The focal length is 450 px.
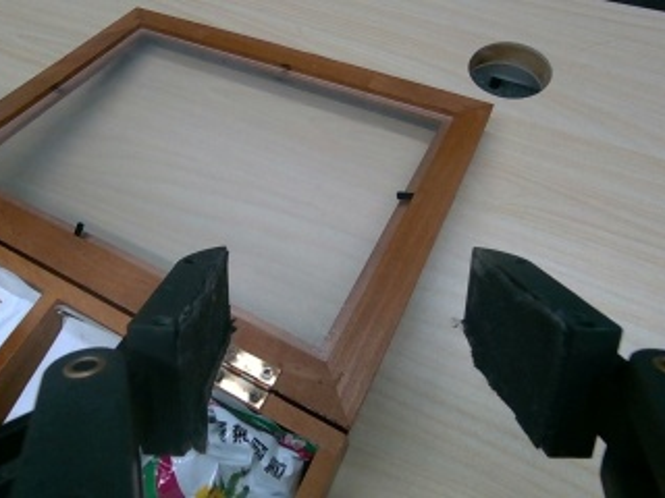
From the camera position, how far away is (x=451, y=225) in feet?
0.794

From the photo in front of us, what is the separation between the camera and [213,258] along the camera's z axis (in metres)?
0.088

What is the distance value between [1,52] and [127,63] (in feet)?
0.351

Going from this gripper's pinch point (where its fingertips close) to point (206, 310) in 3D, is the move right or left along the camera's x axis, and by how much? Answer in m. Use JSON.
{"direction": "left", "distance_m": 0.025}

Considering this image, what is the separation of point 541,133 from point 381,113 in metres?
0.093

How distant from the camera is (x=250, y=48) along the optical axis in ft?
0.957

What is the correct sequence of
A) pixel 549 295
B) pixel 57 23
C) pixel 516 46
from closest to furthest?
pixel 549 295, pixel 516 46, pixel 57 23

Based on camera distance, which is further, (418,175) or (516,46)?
(516,46)

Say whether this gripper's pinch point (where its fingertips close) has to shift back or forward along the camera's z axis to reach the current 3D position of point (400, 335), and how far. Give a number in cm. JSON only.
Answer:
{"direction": "forward", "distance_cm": 10.5}

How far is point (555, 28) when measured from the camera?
0.995 feet

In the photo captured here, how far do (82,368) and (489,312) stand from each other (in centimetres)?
7.2

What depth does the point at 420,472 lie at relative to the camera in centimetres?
19.0

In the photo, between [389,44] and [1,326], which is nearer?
[1,326]

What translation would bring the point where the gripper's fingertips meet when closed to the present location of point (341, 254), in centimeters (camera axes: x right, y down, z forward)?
(0.2, -0.6, 12.4)

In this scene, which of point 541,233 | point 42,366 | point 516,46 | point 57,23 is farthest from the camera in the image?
point 57,23

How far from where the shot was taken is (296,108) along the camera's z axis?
0.930 feet

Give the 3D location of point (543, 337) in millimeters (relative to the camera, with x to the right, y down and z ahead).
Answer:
(34, 14, 74)

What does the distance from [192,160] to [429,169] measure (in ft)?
0.459

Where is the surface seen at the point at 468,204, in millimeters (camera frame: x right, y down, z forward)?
(73, -24, 248)

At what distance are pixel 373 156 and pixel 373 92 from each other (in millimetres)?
38

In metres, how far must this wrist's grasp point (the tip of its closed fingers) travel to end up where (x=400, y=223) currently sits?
0.097

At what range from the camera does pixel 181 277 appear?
8.2 centimetres

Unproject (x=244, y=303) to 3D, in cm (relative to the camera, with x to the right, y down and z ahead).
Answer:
(-4.5, 2.8, 22.5)

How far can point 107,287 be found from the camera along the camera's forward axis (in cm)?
17.9

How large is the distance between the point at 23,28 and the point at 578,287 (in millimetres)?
423

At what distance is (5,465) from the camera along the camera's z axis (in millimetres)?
60

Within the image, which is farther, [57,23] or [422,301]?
[57,23]
